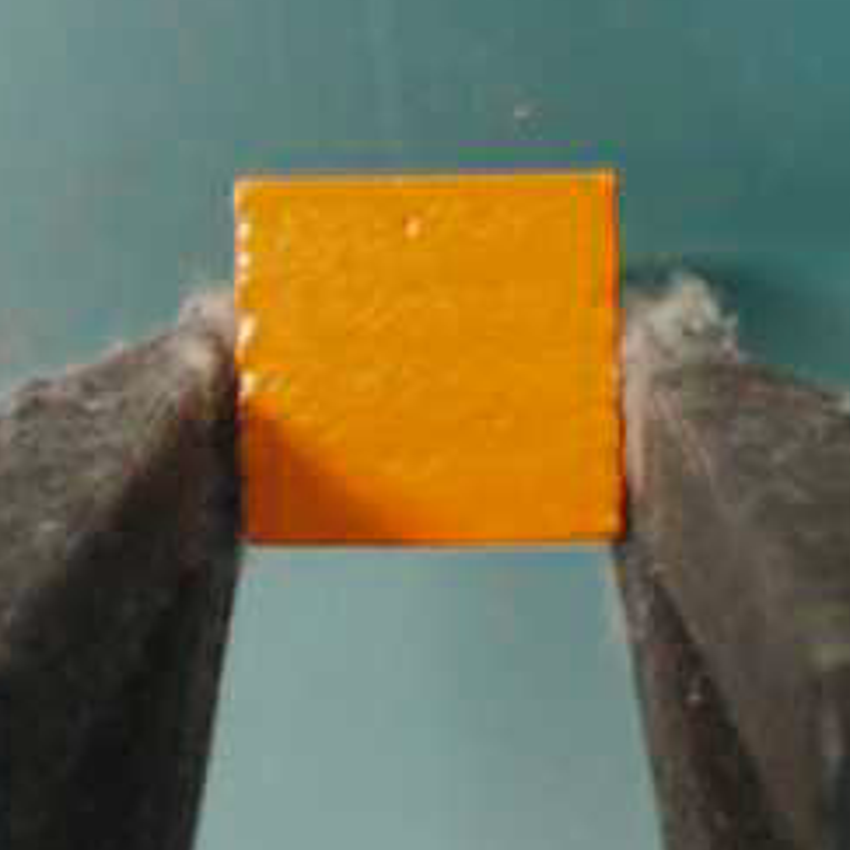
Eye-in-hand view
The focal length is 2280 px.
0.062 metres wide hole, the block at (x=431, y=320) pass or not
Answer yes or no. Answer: Yes.
